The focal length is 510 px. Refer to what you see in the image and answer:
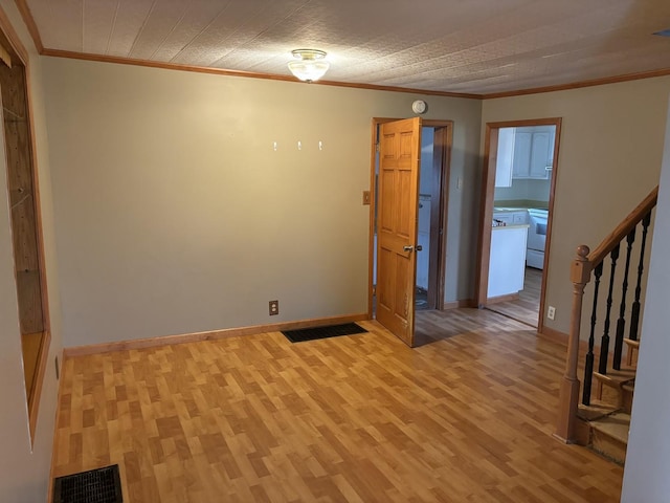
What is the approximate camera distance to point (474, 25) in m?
2.52

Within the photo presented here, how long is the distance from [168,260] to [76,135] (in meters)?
1.16

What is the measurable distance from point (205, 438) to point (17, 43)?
2.22 m

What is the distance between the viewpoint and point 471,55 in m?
3.21

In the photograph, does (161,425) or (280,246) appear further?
(280,246)

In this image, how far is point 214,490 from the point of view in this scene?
8.12ft

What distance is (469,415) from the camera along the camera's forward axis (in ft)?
10.7

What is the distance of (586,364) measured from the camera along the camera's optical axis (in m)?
3.00

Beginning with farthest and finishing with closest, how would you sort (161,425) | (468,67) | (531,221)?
(531,221) → (468,67) → (161,425)

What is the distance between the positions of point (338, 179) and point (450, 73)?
1.37 m

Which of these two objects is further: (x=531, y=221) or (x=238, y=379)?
(x=531, y=221)

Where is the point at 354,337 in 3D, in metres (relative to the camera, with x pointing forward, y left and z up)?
(4.63, -0.18, -0.79)

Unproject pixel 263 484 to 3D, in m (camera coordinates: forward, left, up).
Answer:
(2.53, 0.36, -1.16)

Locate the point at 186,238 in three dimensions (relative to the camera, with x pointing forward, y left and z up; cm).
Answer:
(425, 124, 11)

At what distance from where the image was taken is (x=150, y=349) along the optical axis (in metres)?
4.23

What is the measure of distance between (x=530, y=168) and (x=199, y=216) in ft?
18.8

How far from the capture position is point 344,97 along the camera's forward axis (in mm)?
4633

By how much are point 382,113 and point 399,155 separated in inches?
23.6

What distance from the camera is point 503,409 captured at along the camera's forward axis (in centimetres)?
334

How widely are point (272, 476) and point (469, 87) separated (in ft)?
12.2

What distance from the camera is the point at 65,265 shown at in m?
3.90

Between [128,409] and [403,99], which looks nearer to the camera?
[128,409]

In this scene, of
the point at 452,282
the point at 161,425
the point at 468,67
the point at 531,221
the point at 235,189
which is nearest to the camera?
the point at 161,425
